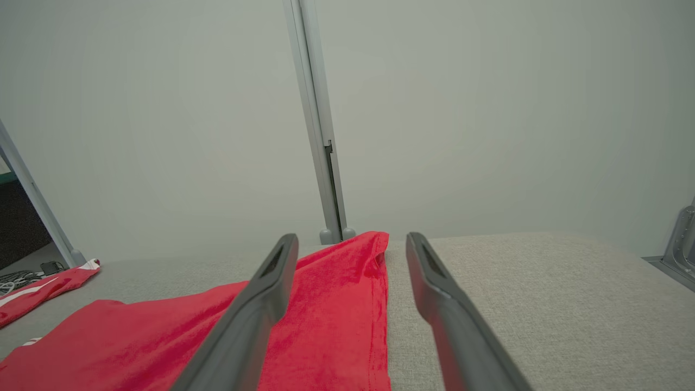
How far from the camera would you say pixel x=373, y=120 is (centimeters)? 66
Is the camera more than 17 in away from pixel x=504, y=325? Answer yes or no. No.
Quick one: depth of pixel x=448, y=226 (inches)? 29
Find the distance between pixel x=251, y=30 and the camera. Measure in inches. 24
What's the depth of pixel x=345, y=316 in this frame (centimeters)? 28
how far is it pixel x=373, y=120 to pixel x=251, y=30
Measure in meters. 0.35
